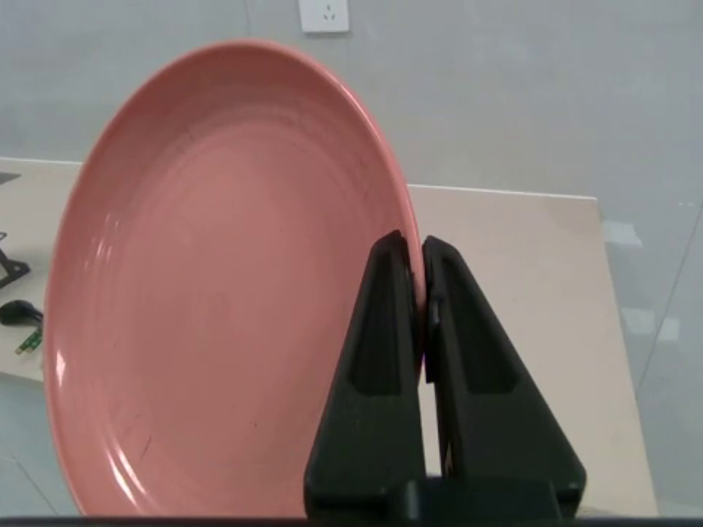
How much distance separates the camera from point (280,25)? Point (280,25) lies at roughly 79.8 centimeters from the camera.
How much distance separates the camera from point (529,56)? Point (529,56) lies at roughly 68.4 centimeters from the camera.
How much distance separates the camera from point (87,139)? Point (87,139) lies at roughly 107.5 centimeters from the camera.
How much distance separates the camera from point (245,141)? Point (245,141) lies at roughly 17.6 centimeters from the camera.
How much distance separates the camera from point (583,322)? Point (583,322) lies at roughly 50.9 centimeters from the camera.
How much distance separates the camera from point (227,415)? Point (227,415) lies at roughly 18.0 centimeters from the camera.
